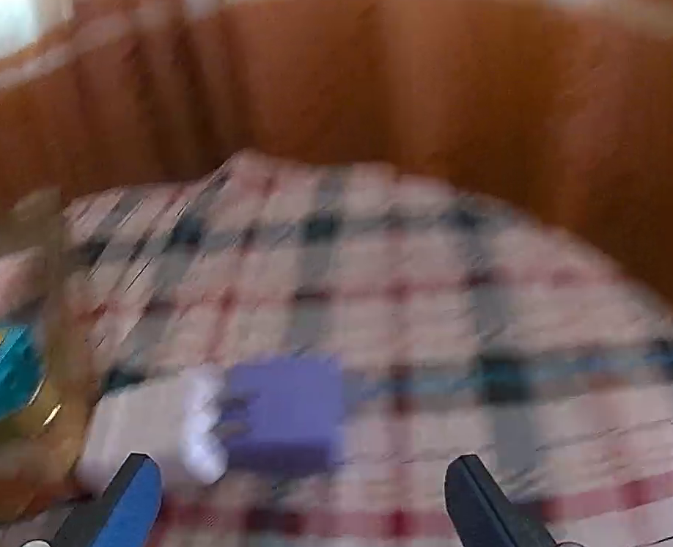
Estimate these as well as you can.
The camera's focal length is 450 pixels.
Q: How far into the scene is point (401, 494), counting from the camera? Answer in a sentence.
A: Along the camera's viewing axis, point (401, 494) is 5.2 inches out.
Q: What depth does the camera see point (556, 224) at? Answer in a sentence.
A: From where the picture was taken, point (556, 224) is about 14.3 inches away.
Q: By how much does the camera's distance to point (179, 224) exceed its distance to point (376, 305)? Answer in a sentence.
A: The offset in depth of point (179, 224) relative to point (376, 305) is 2.5 inches.
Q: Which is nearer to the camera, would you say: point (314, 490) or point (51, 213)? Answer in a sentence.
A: Of point (51, 213) and point (314, 490), the one nearer the lens is point (314, 490).
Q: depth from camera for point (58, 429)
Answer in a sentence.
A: The distance between the lens and point (58, 429) is 4.7 inches.
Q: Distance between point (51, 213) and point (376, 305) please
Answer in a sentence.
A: The estimated distance from point (376, 305) to point (51, 213) is 8.5 inches.
